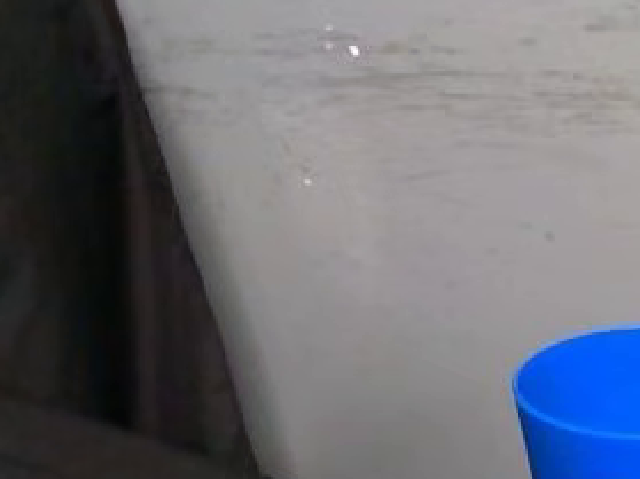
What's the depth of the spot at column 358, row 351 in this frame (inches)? Around 34.1 inches.
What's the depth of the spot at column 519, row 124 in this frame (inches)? Around 25.2 inches.
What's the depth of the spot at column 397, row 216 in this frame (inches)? Around 30.0 inches.
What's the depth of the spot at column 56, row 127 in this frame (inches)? Around 33.5 inches.
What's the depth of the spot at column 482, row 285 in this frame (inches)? Around 28.4 inches.
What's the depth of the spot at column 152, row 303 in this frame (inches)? Around 36.7 inches.
